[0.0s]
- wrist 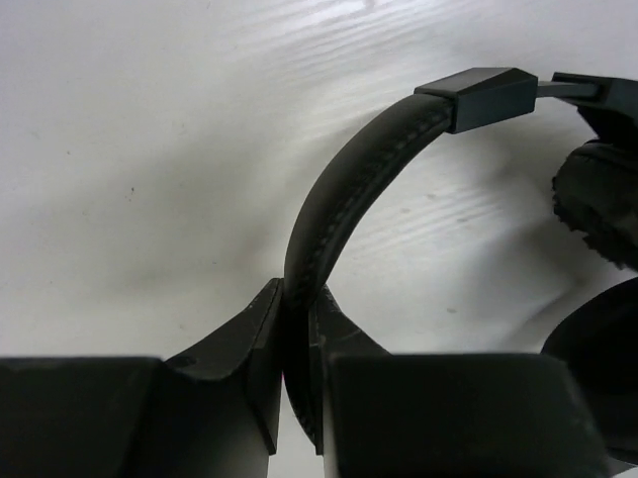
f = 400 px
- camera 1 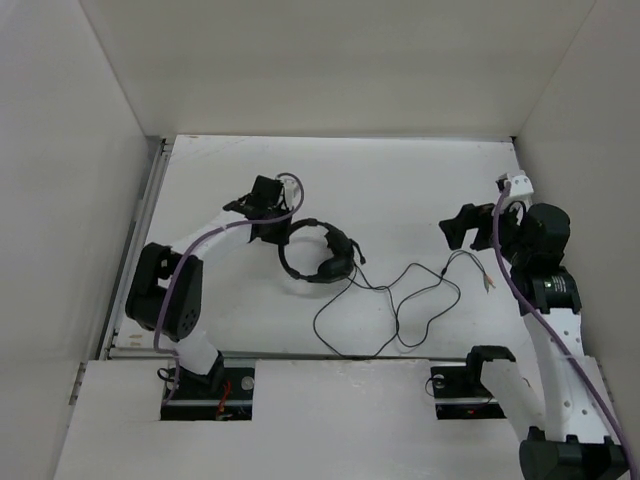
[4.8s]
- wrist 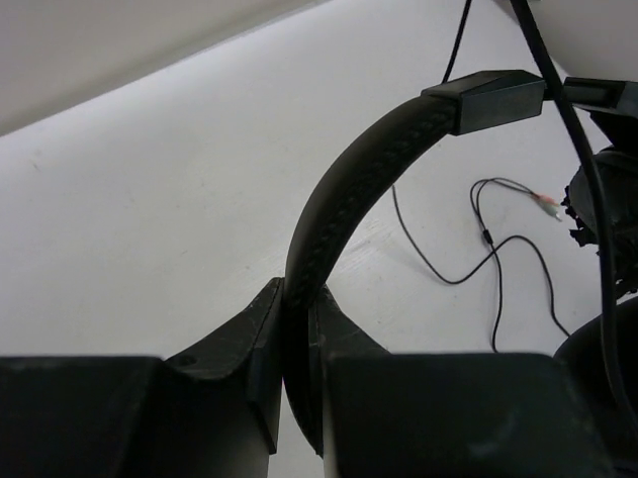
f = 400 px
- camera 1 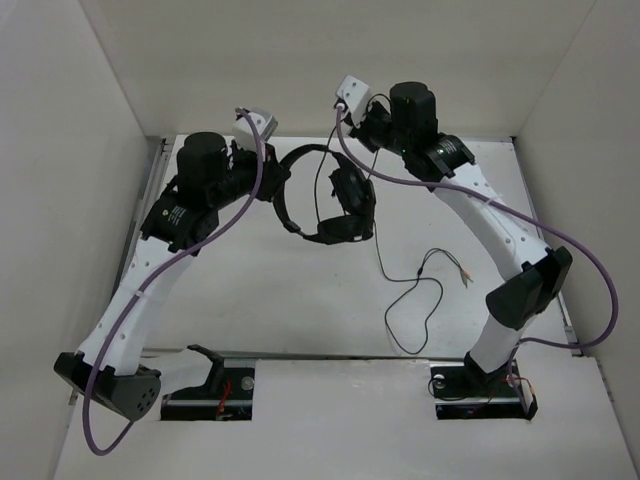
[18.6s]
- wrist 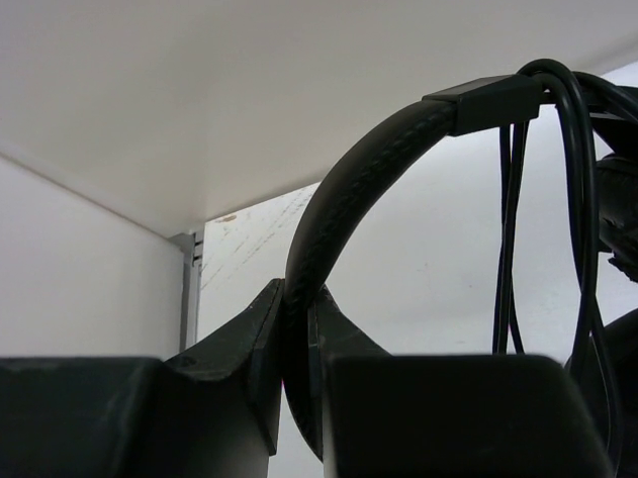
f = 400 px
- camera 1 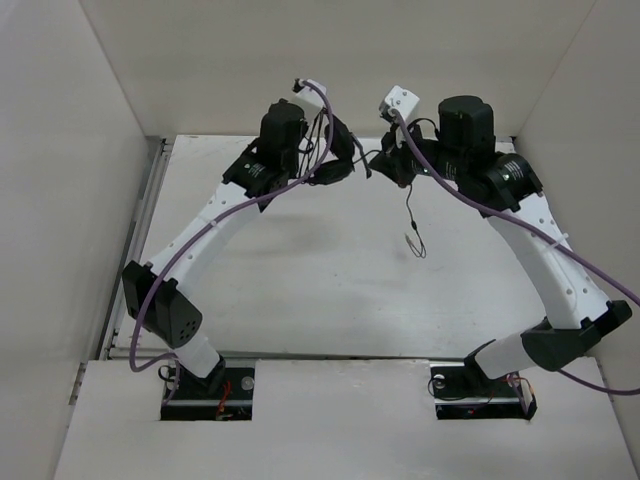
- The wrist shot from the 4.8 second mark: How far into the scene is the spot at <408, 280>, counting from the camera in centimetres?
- It's 51.9 centimetres away.
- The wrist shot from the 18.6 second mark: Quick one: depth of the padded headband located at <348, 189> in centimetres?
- Its depth is about 10.8 centimetres.
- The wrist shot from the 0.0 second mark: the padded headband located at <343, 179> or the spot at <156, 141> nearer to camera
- The padded headband located at <343, 179> is nearer.
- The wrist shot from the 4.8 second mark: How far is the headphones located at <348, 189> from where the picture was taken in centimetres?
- Approximately 11.1 centimetres.
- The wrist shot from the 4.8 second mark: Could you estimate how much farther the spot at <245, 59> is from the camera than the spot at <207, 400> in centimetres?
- It's 56.9 centimetres farther away.
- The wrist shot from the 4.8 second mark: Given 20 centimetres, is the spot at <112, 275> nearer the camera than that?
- no
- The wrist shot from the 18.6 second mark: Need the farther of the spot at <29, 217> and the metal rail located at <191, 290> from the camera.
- It's the metal rail located at <191, 290>.
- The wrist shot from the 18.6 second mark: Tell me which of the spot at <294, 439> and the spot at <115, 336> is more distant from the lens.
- It's the spot at <115, 336>.
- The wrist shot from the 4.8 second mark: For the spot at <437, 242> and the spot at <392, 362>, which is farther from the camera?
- I think the spot at <437, 242>.
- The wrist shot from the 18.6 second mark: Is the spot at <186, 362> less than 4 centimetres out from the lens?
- no
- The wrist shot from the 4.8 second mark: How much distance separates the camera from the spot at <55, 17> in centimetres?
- 45.9 centimetres.
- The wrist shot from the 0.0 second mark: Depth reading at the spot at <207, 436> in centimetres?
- I'd estimate 4.6 centimetres.
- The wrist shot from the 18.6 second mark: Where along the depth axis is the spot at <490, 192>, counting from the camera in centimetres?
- 48.0 centimetres, roughly.
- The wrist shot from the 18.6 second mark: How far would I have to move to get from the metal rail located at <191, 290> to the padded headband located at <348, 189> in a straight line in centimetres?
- It comes to 67.1 centimetres.
